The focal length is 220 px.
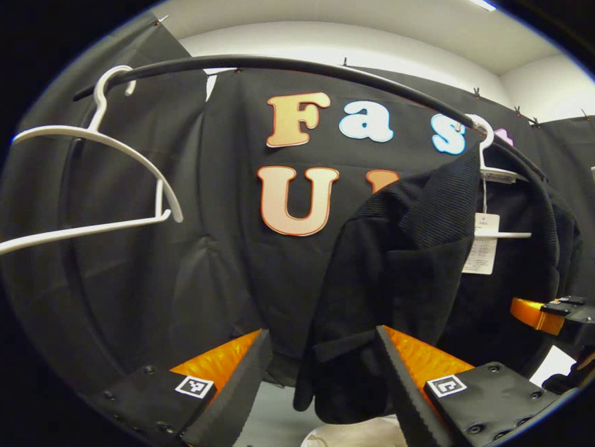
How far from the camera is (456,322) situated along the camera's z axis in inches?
9.06

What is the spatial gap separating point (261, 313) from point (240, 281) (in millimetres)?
229

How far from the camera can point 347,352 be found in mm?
249

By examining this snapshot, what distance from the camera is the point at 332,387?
0.272m

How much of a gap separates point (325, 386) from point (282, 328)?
83.6cm

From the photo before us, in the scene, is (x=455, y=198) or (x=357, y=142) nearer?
(x=455, y=198)

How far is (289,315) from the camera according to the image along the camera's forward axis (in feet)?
3.387

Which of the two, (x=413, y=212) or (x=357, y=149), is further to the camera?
(x=357, y=149)

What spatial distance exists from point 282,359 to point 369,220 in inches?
48.39

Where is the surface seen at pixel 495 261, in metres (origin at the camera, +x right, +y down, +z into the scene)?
(0.270, 0.057, 0.206)

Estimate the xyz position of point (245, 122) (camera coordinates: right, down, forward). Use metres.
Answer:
(-0.283, -0.590, 1.007)

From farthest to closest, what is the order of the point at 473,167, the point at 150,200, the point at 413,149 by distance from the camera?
the point at 413,149, the point at 150,200, the point at 473,167

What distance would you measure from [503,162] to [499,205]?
7.1 centimetres

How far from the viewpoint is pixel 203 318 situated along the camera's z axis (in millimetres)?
911

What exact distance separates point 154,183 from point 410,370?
95.4 centimetres

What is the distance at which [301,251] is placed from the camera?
0.992 m

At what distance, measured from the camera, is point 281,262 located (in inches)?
39.71

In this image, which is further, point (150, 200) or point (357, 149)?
point (357, 149)

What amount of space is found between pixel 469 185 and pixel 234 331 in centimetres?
124.6

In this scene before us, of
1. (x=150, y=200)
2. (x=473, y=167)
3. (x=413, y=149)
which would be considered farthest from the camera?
(x=413, y=149)

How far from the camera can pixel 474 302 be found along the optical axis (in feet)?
0.714

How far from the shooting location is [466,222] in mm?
194

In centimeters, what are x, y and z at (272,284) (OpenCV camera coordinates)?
(-12.8, 32.9, 101.9)
